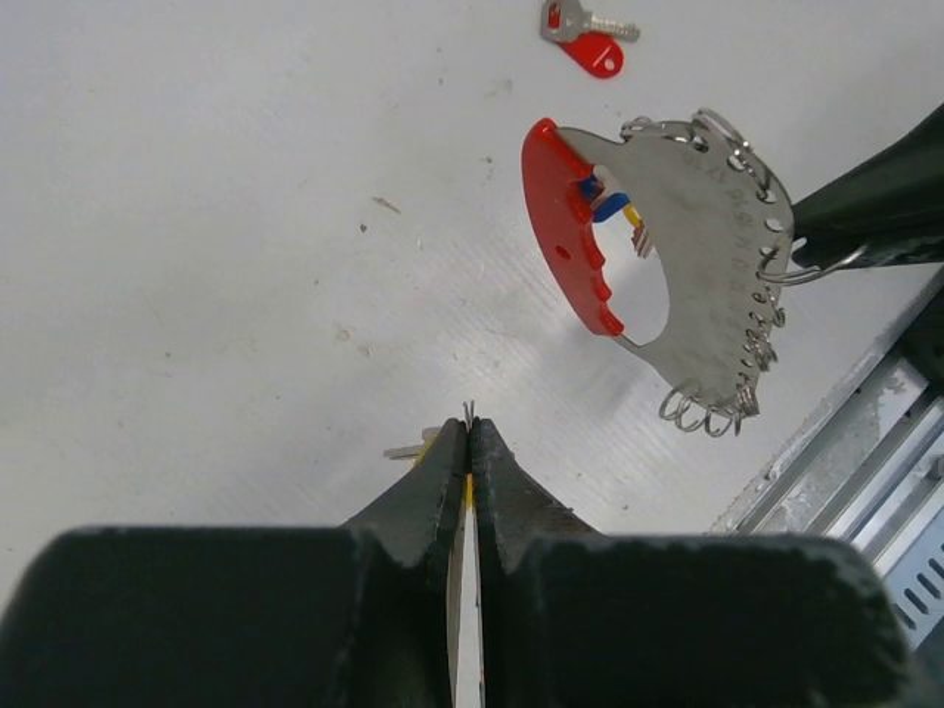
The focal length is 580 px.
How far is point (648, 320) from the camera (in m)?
0.297
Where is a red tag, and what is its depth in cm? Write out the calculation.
Position in the image: (595, 50)
Edges: (579, 35), (617, 72)
Size in the image = sqrt((617 - 579)**2 + (72 - 35)**2) = 53 px
Physical size ~ 2.8 cm
Distance from the camera = focal length * physical size / size in the image = 580 * 2.8 / 53 = 30.6 cm
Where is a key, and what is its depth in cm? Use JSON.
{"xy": [565, 21], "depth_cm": 29.8}
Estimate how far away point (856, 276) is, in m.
0.310
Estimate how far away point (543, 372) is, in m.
0.290
